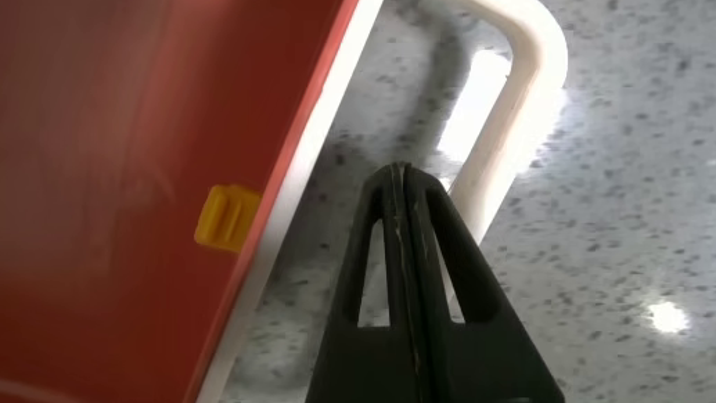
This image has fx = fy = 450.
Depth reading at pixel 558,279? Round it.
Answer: roughly 17 cm
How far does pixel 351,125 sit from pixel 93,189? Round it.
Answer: roughly 8 cm
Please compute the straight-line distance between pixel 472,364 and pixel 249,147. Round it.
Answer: roughly 9 cm
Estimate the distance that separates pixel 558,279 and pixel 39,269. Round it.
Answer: roughly 17 cm
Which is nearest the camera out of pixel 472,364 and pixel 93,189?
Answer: pixel 472,364
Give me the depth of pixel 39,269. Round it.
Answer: roughly 13 cm
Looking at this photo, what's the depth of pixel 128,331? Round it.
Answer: roughly 14 cm
